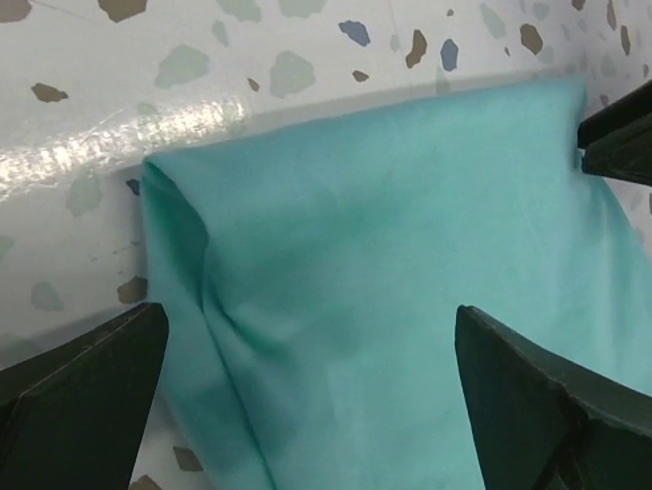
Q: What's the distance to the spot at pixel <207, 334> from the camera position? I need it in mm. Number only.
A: 159
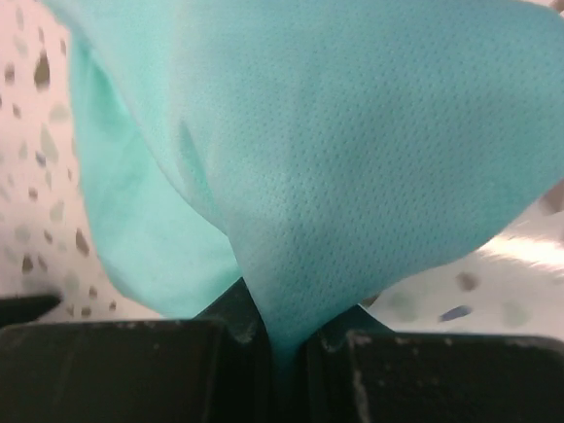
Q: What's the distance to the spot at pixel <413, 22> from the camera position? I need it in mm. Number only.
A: 94
